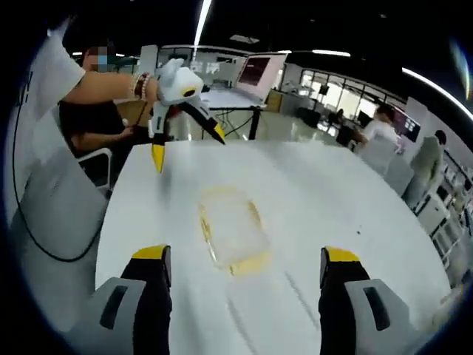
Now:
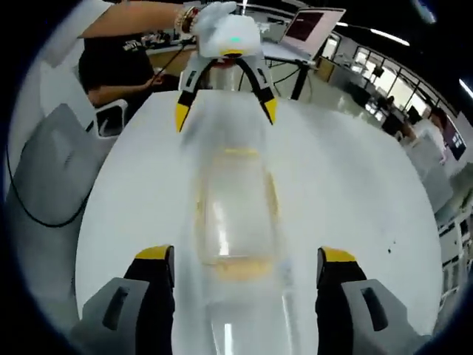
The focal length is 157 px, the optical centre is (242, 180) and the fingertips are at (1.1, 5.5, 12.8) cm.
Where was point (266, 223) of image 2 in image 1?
[255, 233]
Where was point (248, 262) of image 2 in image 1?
[249, 260]
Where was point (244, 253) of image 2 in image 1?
[244, 254]
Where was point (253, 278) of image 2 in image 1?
[256, 272]
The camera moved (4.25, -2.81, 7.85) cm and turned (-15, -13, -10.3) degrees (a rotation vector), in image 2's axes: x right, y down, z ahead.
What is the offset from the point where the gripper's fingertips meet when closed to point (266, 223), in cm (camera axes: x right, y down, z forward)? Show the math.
In image 1: (255, 233)
Lens distortion: small
Without the rotation = (255, 233) rotated by (15, 13, 10.3) degrees = (284, 196)
Disparity in y = 196 - 223 = -27 px
Pixels from centre = 196 - 180 = 16 px
Depth = (focal length * move down - pixels from centre * move ahead) / disparity = (157 * (-2.81) - 16 * 7.85) / (-27) = (-441.17 - 125.6) / (-27) = -566.77 / (-27) = 21.0 cm
Right of the camera ~ 3.3 cm
Down from the camera ~ 6.1 cm
From the fingertips = (right, down, depth) - fingertips = (3.3, 6.1, 21.0) - (1.1, 5.5, 12.8) = (2.2, 0.6, 8.2) cm
If I closed now, would that point be between the fingertips? no
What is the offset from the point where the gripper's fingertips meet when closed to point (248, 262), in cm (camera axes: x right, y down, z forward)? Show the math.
In image 1: (249, 260)
Lens distortion: small
Without the rotation = (249, 260) rotated by (15, 13, 10.3) degrees = (273, 218)
Disparity in y = 218 - 262 = -44 px
Pixels from centre = 218 - 180 = 38 px
Depth = (focal length * move down - pixels from centre * move ahead) / disparity = (157 * (-2.81) - 38 * 7.85) / (-44) = (-441.17 - 298.3) / (-44) = -739.47 / (-44) = 16.8 cm
Right of the camera ~ 0.8 cm
Down from the camera ~ 9.7 cm
From the fingertips = (right, down, depth) - fingertips = (0.8, 9.7, 16.8) - (1.1, 5.5, 12.8) = (-0.3, 4.2, 4.0) cm
If I closed now, would that point be between the fingertips? no
